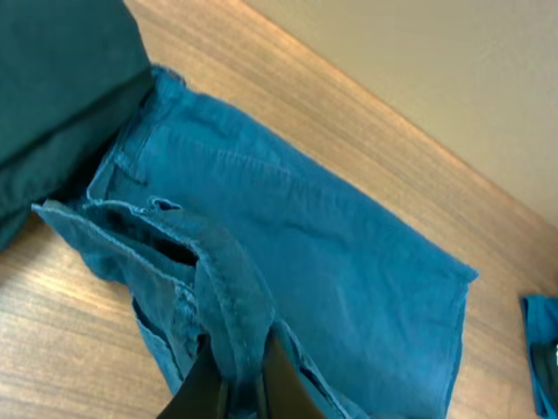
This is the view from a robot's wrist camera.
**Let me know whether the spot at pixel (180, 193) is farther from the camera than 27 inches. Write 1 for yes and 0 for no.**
0

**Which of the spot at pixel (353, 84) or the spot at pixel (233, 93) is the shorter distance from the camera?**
the spot at pixel (233, 93)

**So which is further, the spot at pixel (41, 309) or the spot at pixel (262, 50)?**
the spot at pixel (262, 50)

